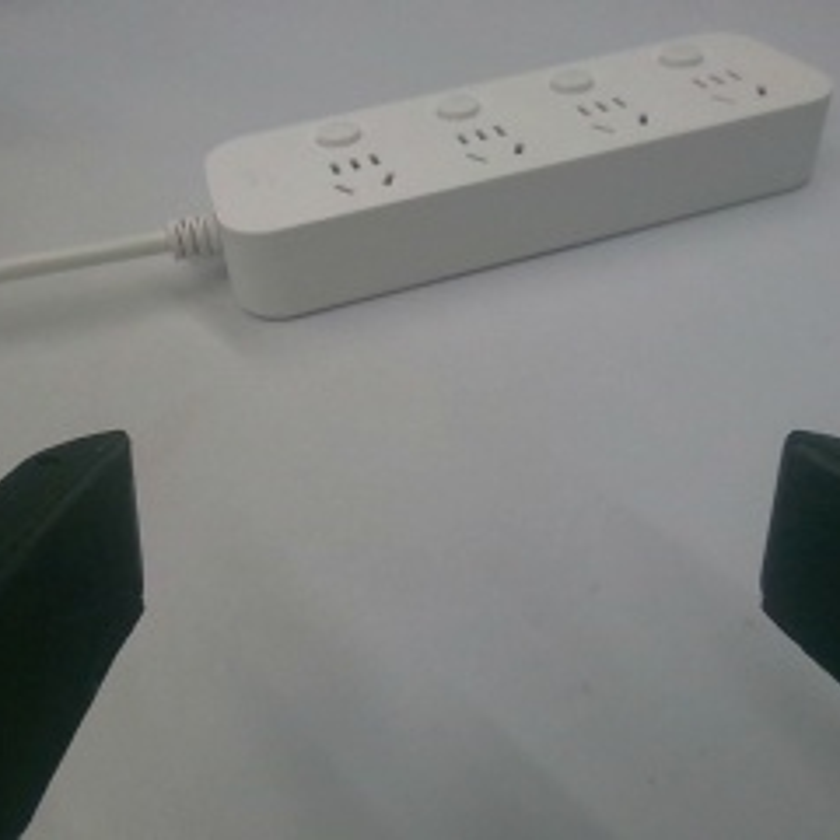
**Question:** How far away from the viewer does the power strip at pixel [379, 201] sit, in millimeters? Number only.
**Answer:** 219

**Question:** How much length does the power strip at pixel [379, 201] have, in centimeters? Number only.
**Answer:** 19.4

